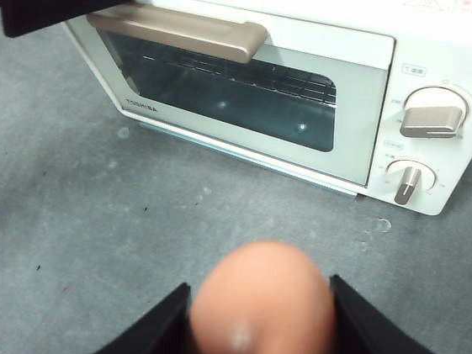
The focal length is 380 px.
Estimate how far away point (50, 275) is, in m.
0.390
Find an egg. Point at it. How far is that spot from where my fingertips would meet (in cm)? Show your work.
Where the fingertips would meet: pixel (260, 291), depth ~ 12.3 cm
Egg: pixel (261, 336), depth ~ 9.0 cm
Forward = object depth - fingertip depth = 9.0 - 12.3 = -3.3 cm
Right of the fingertips ~ 0.0 cm
Down from the fingertips ~ 0.2 cm
Distance = sqrt(forward**2 + right**2 + down**2) = sqrt((-3.3)**2 + 0.0**2 + 0.2**2) = 3.3 cm
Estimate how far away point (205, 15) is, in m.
0.255
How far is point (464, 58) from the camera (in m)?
0.201
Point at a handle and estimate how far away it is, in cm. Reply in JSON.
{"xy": [212, 37], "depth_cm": 24.0}
